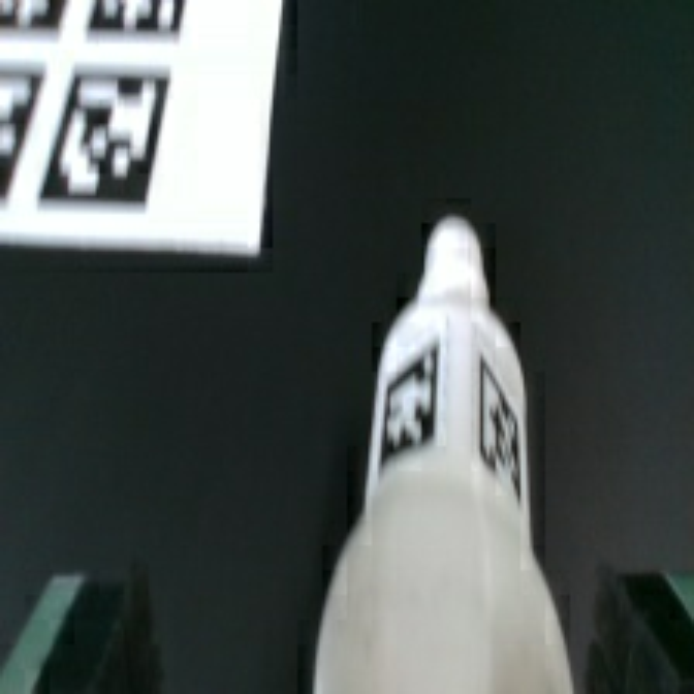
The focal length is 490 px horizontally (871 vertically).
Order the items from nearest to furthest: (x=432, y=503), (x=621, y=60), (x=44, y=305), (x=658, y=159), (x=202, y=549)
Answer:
(x=432, y=503) < (x=202, y=549) < (x=44, y=305) < (x=658, y=159) < (x=621, y=60)

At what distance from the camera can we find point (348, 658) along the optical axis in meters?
0.101

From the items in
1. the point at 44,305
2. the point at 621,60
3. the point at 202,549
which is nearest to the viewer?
the point at 202,549

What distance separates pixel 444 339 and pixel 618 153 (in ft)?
0.458

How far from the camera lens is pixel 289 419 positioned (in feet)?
0.595

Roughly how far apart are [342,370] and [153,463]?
0.233 ft

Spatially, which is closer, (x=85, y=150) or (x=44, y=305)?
(x=44, y=305)

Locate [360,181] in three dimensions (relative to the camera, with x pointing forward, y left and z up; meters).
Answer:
(0.221, -0.004, 0.041)

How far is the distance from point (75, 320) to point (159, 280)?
33 millimetres

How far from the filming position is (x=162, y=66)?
246 mm

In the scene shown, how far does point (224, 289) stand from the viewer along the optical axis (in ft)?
0.660

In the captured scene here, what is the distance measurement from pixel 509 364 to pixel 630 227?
0.336 ft

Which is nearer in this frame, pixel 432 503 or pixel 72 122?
pixel 432 503

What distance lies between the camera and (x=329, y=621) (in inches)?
4.43

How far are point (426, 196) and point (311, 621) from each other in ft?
0.378

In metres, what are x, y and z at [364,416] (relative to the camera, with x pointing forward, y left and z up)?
(0.182, -0.005, -0.016)

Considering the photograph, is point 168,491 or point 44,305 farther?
point 44,305

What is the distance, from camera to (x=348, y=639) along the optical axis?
0.102 metres

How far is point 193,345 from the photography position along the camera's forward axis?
0.631 ft

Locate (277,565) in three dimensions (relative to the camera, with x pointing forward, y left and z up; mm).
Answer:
(164, 25, -42)

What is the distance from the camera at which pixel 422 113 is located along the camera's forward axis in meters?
0.234

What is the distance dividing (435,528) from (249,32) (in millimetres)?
199

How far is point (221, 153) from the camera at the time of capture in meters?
0.226
